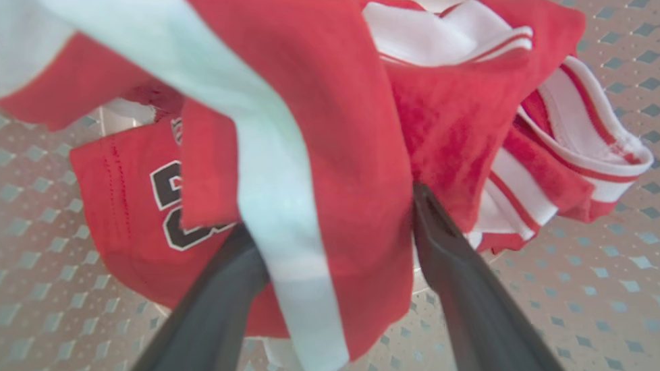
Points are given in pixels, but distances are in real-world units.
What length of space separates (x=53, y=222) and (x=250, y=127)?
11.3 centimetres

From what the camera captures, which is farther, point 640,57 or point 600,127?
point 640,57

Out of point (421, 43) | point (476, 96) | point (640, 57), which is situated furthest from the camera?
point (640, 57)

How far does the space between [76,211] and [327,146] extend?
0.134m

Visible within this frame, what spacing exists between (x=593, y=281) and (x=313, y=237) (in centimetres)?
16.8

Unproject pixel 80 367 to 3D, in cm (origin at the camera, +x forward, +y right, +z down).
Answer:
(13.7, -9.9, 7.2)

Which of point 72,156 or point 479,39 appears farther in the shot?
point 72,156

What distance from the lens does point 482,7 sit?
0.333 feet

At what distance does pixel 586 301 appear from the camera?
0.526ft

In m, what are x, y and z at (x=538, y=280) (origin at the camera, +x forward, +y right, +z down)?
(0.186, 0.123, 0.056)

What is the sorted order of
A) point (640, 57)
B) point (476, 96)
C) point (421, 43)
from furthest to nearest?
point (640, 57), point (421, 43), point (476, 96)

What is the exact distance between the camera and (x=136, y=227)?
141 mm

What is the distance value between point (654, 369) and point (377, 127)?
16.0 cm

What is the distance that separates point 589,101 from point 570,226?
0.104 metres

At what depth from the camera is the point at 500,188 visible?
116 mm

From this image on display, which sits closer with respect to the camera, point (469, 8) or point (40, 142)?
point (469, 8)

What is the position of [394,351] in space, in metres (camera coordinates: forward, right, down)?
(0.179, 0.035, 0.089)

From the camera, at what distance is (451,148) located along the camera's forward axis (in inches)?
3.74

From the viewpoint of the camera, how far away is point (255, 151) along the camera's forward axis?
8.0 centimetres

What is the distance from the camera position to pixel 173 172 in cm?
13.7

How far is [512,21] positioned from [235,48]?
0.296 feet

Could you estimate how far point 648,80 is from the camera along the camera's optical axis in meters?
0.130

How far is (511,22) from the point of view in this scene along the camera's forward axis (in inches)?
3.93
